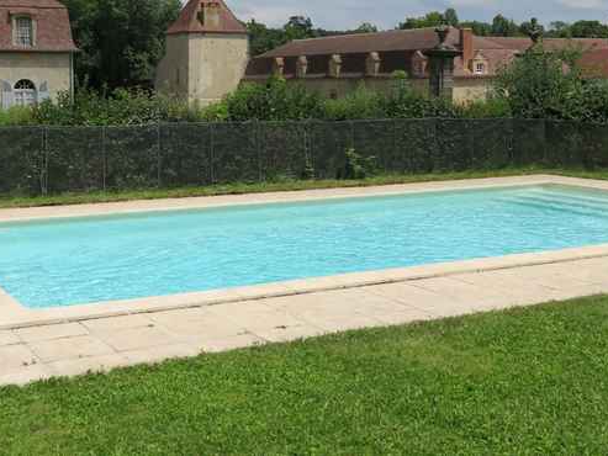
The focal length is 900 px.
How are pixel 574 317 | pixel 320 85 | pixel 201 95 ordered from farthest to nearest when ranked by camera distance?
pixel 320 85
pixel 201 95
pixel 574 317

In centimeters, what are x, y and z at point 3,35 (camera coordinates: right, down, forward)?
(-1402, -900, 4145)

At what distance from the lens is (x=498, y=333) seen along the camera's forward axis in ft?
28.4

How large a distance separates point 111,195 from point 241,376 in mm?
14146

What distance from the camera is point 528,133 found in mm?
27832

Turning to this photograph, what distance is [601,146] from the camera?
2763cm

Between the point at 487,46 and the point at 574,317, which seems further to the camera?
the point at 487,46

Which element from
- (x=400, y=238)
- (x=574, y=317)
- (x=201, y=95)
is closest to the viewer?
(x=574, y=317)

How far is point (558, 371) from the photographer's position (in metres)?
7.47

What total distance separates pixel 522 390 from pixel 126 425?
9.88ft

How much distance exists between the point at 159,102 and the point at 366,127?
5877 mm

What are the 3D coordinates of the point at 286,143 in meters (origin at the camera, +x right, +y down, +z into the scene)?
(-0.45, -2.20, 23.49)

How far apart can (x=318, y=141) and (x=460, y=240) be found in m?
7.79

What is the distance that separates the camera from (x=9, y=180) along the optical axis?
64.7ft

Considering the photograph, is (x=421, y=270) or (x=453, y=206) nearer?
(x=421, y=270)

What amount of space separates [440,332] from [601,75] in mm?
25987

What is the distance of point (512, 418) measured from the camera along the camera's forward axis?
6340mm

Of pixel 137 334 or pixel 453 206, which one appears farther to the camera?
pixel 453 206

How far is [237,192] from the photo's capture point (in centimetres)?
2189

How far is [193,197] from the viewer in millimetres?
21030

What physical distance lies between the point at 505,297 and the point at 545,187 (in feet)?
50.7

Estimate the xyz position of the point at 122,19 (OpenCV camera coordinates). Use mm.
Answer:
(-14068, -16230, 69443)

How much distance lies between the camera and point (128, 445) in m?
5.76
